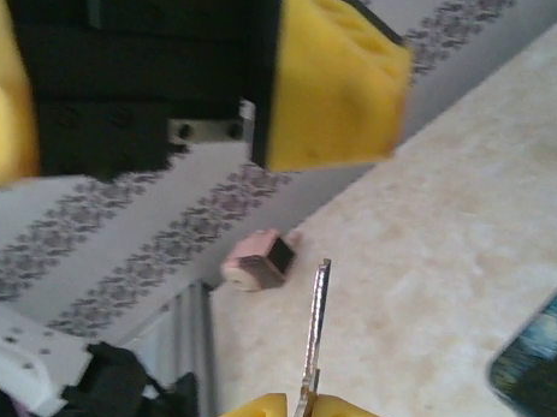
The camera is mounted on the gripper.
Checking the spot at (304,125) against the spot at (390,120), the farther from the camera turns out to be the spot at (304,125).
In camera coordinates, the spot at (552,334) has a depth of two hundred fifty-five millimetres.
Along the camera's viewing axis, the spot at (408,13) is six hundred eighty-two millimetres out.
